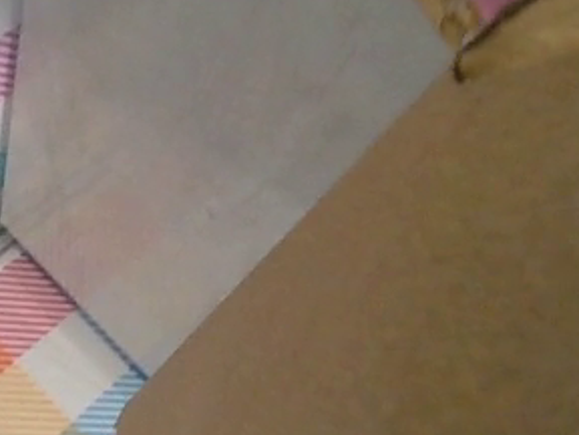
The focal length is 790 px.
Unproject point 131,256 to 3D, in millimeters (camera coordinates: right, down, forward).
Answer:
(-129, 32, 637)

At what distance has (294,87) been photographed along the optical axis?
0.402 meters

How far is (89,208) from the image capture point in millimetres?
632

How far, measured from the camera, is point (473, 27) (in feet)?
0.988

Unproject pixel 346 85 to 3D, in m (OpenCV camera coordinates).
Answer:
(0.026, -0.062, 0.380)

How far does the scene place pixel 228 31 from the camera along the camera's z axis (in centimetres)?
40.6

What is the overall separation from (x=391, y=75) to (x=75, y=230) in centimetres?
40.0

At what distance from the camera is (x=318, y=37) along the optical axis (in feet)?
1.221

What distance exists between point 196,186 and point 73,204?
180mm

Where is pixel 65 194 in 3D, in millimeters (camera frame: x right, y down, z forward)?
(-188, -20, 645)

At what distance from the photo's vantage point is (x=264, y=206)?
0.479 meters

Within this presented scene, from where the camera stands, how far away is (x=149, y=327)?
697 mm

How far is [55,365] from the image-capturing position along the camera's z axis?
80.4cm

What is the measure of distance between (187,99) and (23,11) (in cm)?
14.9

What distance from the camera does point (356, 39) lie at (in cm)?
35.9
